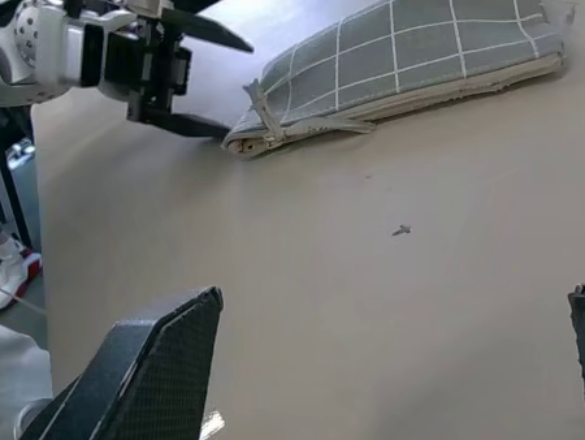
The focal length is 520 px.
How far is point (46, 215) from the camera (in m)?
0.386
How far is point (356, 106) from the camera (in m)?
0.289
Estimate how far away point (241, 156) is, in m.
0.336
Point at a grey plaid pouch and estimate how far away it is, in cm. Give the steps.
Position in the image: (467, 30)
Edges: (227, 137), (539, 2)
Size in the image = √((539 − 227)² + (137 − 2)²) = 340 px
Physical size ≈ 20.0 cm
Depth = focal length × physical size ÷ size in the image = 520 × 20.0 ÷ 340 = 30.6 cm
